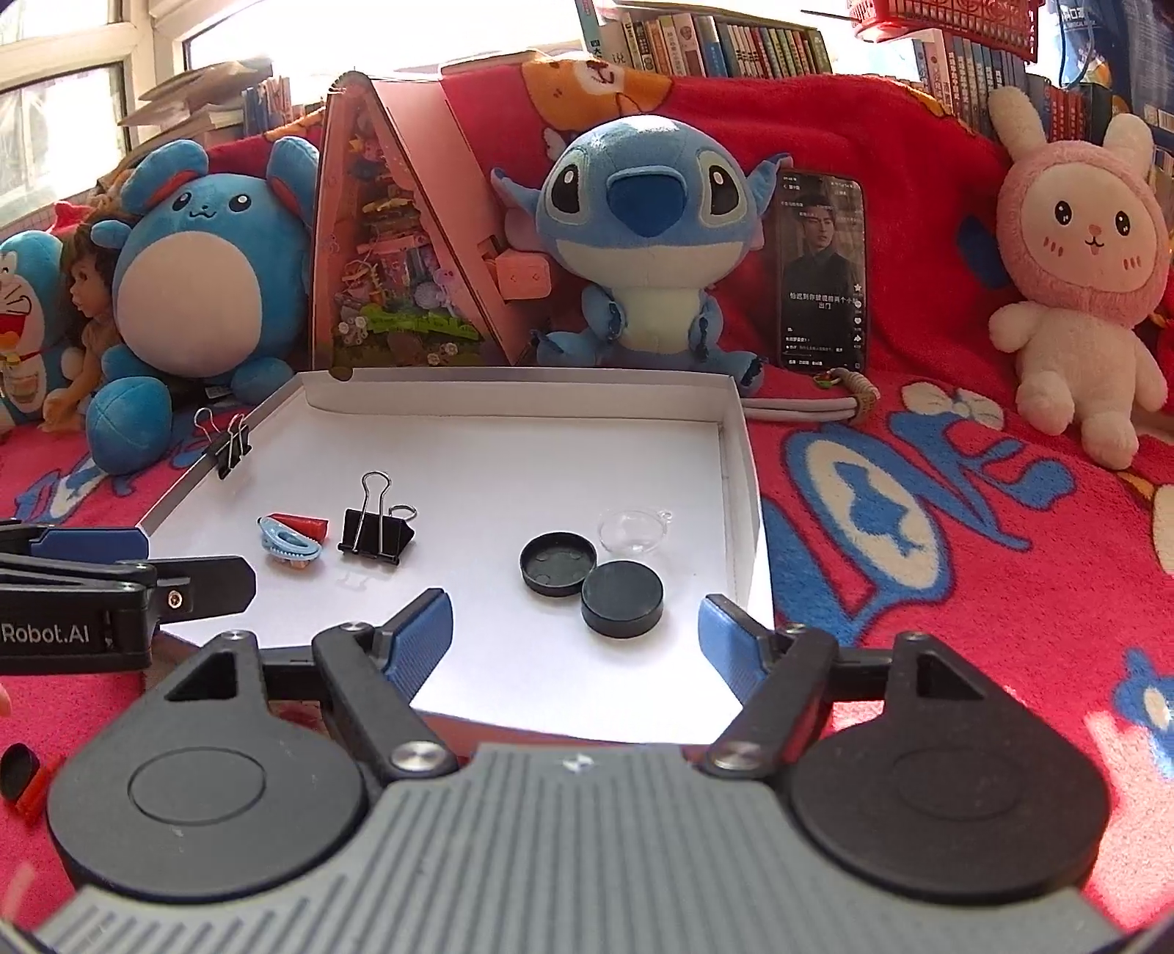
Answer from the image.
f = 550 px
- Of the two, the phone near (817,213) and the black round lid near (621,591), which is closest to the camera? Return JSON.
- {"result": "black round lid"}
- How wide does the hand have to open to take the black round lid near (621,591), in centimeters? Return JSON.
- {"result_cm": 3.2}
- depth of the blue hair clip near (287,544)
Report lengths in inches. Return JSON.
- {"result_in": 9.3}
